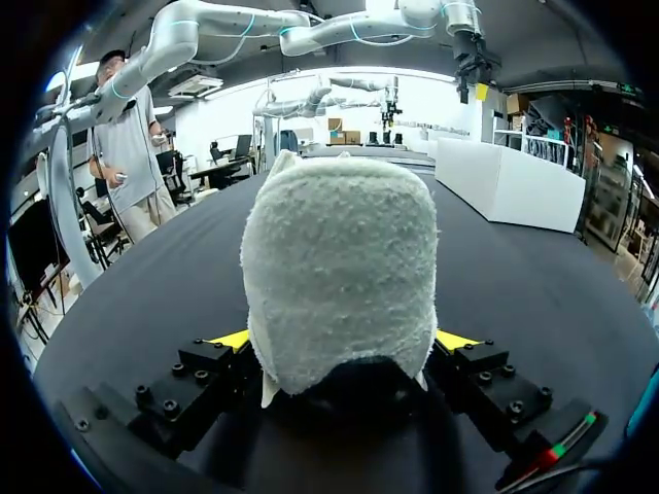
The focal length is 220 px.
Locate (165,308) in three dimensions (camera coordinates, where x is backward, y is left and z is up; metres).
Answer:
(-0.152, 0.176, -0.054)

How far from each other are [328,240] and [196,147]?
614.5 cm

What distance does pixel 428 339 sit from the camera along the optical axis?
67 mm

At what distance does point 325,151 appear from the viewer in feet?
5.397

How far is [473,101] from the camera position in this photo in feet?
10.634

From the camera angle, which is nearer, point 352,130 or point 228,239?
point 228,239

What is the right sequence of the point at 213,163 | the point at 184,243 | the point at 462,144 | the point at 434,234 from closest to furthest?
the point at 434,234 < the point at 184,243 < the point at 462,144 < the point at 213,163

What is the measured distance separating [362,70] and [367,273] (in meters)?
5.104

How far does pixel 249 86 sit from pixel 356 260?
228.55 inches

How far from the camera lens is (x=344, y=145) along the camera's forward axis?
385.0 cm

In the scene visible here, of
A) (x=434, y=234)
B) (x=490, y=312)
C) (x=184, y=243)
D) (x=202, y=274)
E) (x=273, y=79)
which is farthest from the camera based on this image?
(x=273, y=79)

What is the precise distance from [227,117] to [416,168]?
17.161 ft

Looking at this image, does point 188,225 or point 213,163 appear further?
point 213,163

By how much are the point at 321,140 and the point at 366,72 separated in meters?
1.874

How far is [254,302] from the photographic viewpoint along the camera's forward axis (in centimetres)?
6.3

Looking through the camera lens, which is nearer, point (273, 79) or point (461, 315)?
point (461, 315)

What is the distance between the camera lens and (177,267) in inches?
8.40

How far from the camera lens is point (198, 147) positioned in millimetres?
4083

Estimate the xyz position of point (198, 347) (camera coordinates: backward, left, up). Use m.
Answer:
(-0.065, 0.058, -0.037)

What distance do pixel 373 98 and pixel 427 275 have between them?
7.944ft

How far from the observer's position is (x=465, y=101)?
0.371 m

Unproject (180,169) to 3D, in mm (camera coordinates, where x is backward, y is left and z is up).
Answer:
(-3040, 3162, 1618)

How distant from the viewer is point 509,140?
3242mm
